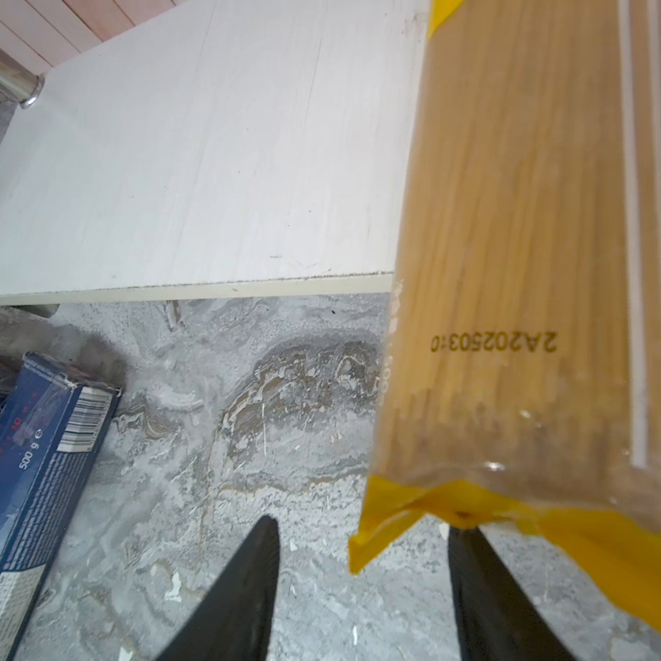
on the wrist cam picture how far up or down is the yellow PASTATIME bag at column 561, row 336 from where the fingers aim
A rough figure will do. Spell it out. Up: fifty-one millimetres
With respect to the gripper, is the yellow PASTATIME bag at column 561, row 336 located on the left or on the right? Right
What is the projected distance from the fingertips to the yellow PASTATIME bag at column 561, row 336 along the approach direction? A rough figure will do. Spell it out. Eight millimetres
